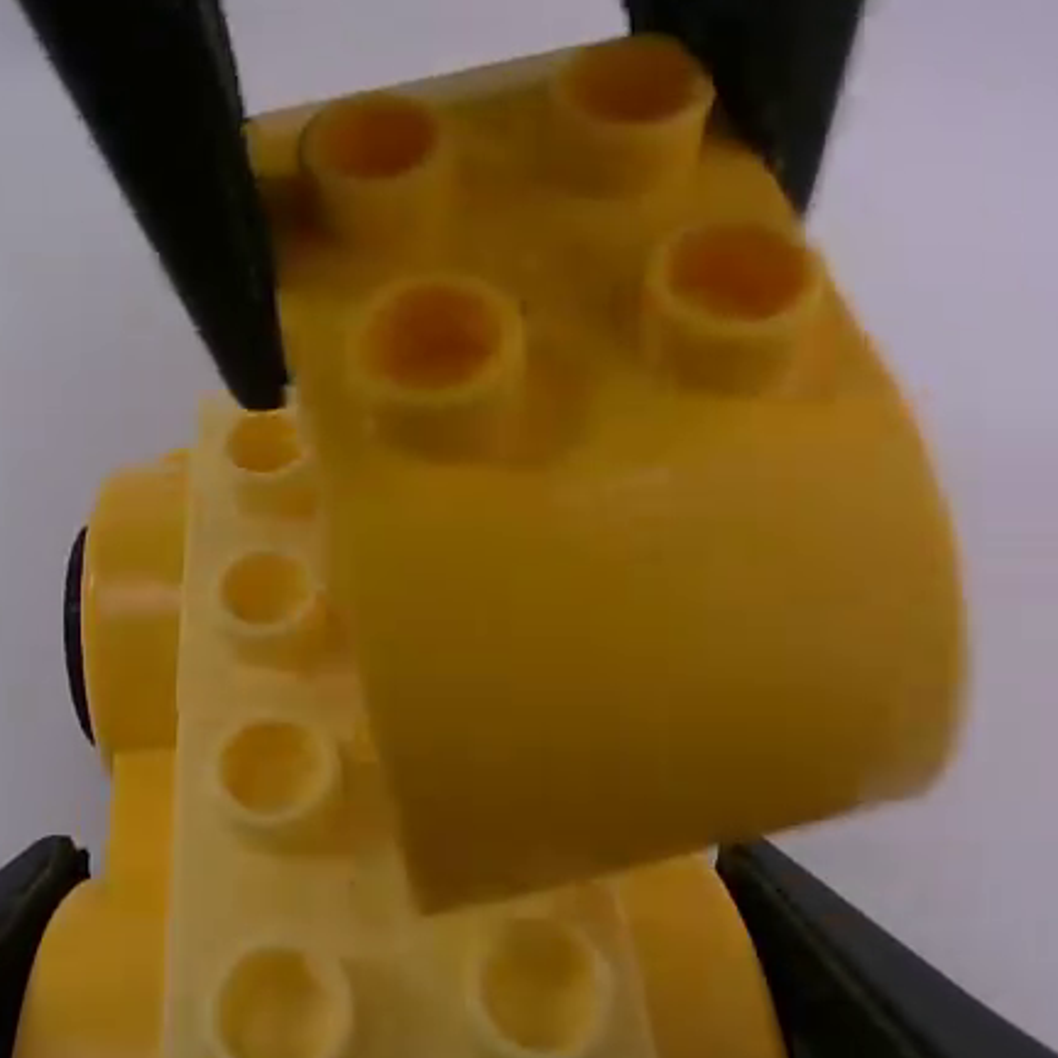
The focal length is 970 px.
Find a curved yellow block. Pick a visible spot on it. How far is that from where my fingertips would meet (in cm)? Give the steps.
Where the fingertips would meet: at (404, 890), depth ≈ 9.5 cm
Curved yellow block: at (131, 593), depth ≈ 8.8 cm
Ahead = object depth - fingertip depth = 8.8 - 9.5 = -0.7 cm
Right of the fingertips ≈ -2.5 cm
Down from the fingertips ≈ -3.0 cm
Straight-line distance = √(ahead² + right² + down²) = √((-0.7)² + (-2.5)² + (-3.0)²) = 4.0 cm
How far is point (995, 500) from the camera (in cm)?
14.1
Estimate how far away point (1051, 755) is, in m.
0.115
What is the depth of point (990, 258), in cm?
17.8
